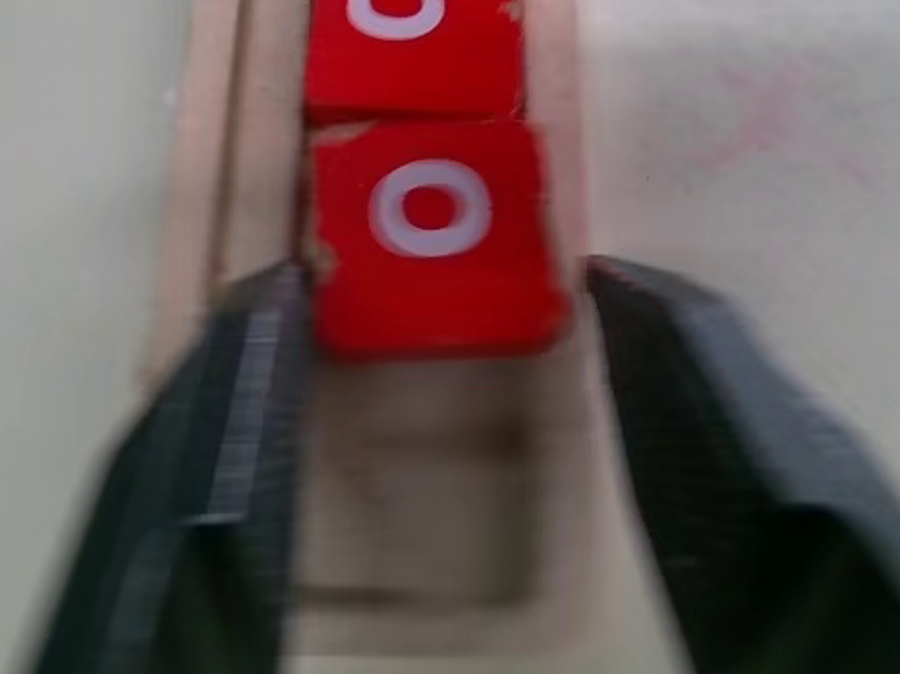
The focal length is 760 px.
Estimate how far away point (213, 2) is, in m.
0.120
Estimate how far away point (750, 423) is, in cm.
6.5
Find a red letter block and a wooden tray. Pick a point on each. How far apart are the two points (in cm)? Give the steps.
Red letter block: at (418, 37), depth ≈ 11.0 cm
Wooden tray: at (449, 468), depth ≈ 9.5 cm
Offset across the image ≈ 5.8 cm
Depth offset = 11.0 − 9.5 = 1.5 cm
Distance = √(offset across the image² + depth offset²) = √(5.8² + 1.5²) = 6.0 cm
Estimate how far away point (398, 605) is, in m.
0.089
